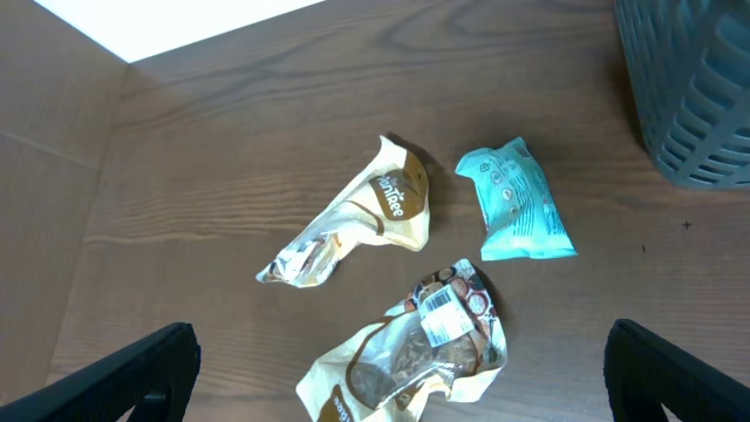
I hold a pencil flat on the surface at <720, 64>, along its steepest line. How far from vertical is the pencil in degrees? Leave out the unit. 7
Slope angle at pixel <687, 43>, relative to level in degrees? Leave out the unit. 84
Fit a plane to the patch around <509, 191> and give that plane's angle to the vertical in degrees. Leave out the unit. 55
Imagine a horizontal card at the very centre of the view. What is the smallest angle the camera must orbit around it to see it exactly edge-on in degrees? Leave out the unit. 62
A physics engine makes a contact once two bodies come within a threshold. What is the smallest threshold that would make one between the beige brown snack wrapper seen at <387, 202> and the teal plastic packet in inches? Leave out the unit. 1.2
